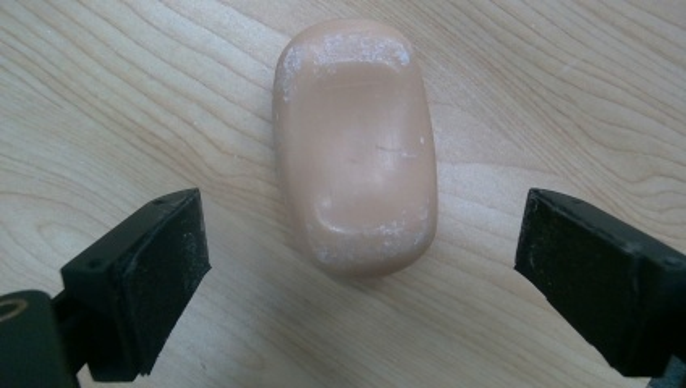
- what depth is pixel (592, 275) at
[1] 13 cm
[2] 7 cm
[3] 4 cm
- 2
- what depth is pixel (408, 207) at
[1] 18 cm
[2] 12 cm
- 2
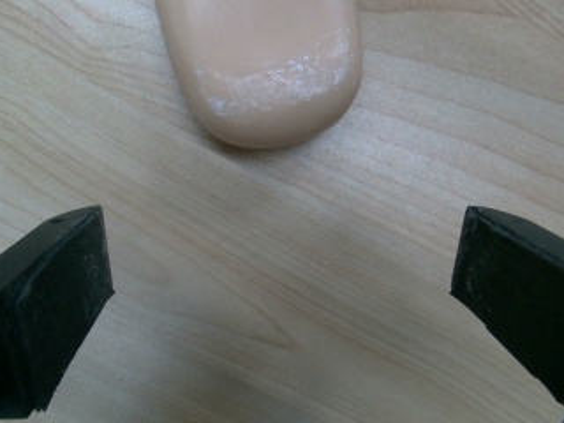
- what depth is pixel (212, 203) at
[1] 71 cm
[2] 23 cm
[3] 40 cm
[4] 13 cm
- 4
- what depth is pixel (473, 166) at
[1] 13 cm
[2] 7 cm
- 1
